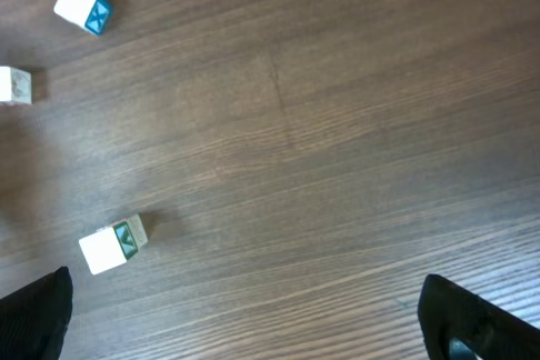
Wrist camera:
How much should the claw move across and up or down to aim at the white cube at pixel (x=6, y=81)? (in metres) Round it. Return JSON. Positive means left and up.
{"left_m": 0.21, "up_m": 0.00}
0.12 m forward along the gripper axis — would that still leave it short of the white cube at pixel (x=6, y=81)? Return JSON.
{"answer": true}
